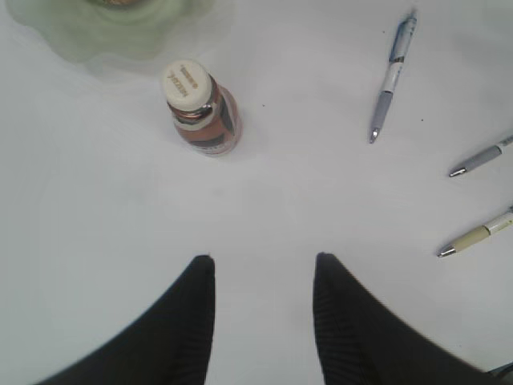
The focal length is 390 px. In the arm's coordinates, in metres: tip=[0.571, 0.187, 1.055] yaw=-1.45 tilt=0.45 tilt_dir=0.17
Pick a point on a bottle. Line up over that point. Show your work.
Bottle: pixel (202, 106)
Where the gripper would land: (266, 231)
Gap right in the picture ≈ -0.044 m
Gap up in the picture ≈ 0.093 m
Picture right, in the arm's axes = (cos(yaw), sin(yaw)) = (cos(-1.45), sin(-1.45)) = (0.121, -0.993)
Picture up, in the arm's axes = (-sin(yaw), cos(yaw)) = (0.993, 0.121)
Move = gap right × picture right + gap up × picture up = -0.044 × (0.121, -0.993) + 0.093 × (0.993, 0.121) = (0.087, 0.055) m
New position = tip + move = (0.571, 0.187) + (0.087, 0.055) = (0.658, 0.242) m
Distance to move = √(0.087² + 0.055²) = 0.103 m
Lined up before the move (within 0.02 m)? 0.103 ≥ 0.02, so no
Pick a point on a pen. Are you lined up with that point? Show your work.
Pen: pixel (406, 27)
Where the gripper would land: (266, 231)
Gap right in the picture ≈ 0.145 m
Gap up in the picture ≈ 0.213 m
Picture right, in the arm's axes = (cos(yaw), sin(yaw)) = (cos(-1.45), sin(-1.45)) = (0.121, -0.993)
Picture up, in the arm's axes = (-sin(yaw), cos(yaw)) = (0.993, 0.121)
Move = gap right × picture right + gap up × picture up = 0.145 × (0.121, -0.993) + 0.213 × (0.993, 0.121) = (0.229, -0.118) m
New position = tip + move = (0.571, 0.187) + (0.229, -0.118) = (0.800, 0.069) m
Distance to move = √(0.229² + (-0.118)²) = 0.258 m
Lined up (within 0.02 m)? 0.258 ≥ 0.02, so no
